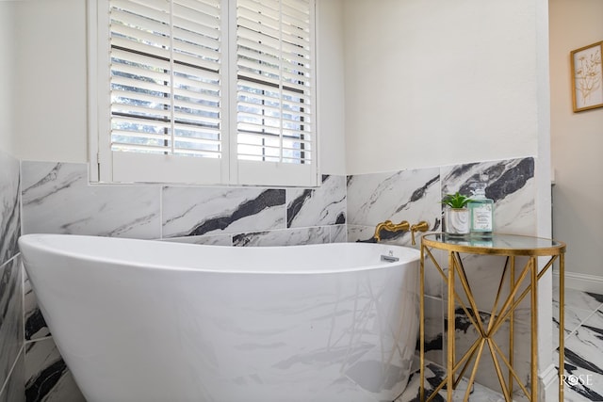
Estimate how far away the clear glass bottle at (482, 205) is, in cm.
112.8
